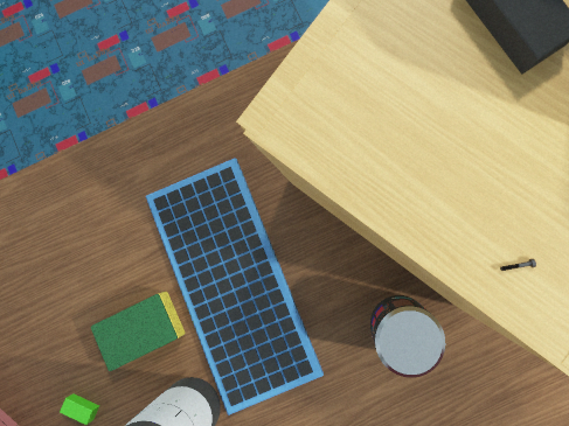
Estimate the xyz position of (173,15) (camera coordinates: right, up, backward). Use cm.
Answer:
(-37.1, 66.2, -161.5)

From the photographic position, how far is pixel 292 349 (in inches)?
24.29

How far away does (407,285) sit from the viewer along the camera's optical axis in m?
0.62

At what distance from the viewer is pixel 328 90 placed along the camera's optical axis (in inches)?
12.68

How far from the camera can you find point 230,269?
2.070 ft

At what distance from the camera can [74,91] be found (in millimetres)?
1643

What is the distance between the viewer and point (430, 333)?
506mm

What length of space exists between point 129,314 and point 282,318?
191 mm

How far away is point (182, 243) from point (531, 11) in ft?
1.59

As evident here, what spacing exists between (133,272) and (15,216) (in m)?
0.18

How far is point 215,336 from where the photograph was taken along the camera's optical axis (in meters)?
0.63

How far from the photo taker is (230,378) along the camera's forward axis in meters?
0.62

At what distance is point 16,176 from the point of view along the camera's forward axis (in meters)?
0.69

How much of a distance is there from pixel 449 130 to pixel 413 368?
0.964 ft

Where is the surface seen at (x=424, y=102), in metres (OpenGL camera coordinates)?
(0.094, 0.074, -0.314)

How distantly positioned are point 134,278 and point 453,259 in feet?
1.56

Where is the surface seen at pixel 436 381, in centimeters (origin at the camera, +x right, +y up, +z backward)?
(19.2, -21.2, -60.8)
